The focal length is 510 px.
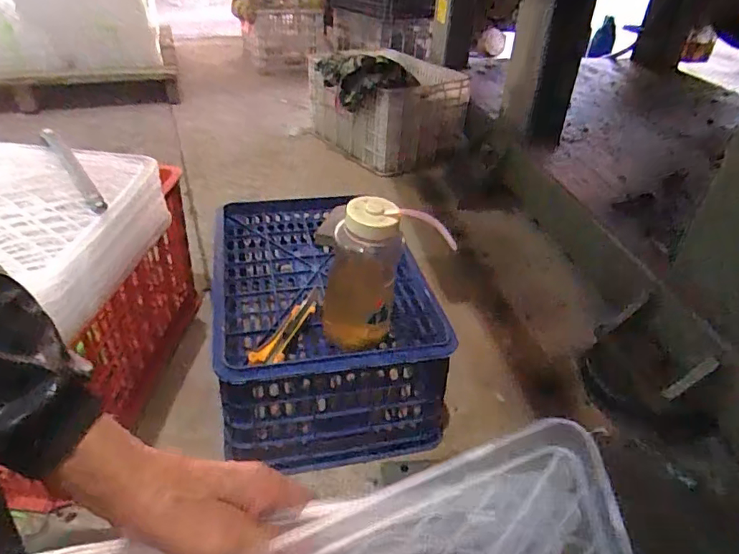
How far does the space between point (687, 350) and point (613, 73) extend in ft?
4.857

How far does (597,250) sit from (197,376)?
862mm

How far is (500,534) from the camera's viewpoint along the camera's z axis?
1.142 feet

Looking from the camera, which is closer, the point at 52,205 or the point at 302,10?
the point at 52,205

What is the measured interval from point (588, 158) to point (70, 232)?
1070 mm

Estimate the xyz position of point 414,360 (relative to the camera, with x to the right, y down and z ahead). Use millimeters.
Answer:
(59, 109, 669)

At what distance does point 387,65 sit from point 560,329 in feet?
2.791

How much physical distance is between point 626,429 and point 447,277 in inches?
20.68

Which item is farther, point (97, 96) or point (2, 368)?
point (97, 96)

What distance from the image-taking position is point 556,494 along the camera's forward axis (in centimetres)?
35.5

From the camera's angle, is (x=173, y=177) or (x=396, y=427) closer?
(x=396, y=427)

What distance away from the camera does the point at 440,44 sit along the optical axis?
2273mm

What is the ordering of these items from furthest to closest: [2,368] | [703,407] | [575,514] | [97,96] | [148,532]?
[97,96] → [703,407] → [575,514] → [148,532] → [2,368]

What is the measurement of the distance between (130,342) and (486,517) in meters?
0.672

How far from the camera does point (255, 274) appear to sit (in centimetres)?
84.9

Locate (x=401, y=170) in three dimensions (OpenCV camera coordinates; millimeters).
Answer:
(98, -333, 1599)

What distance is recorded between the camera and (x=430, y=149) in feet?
5.174

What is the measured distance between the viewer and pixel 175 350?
0.940 m

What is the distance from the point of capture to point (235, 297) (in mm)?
777

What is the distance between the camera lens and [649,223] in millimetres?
1042

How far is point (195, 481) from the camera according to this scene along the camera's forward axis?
30.4 cm

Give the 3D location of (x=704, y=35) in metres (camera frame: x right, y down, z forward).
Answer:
(1.358, -0.979, 2.078)

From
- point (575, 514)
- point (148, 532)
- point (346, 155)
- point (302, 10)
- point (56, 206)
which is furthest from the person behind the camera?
point (302, 10)
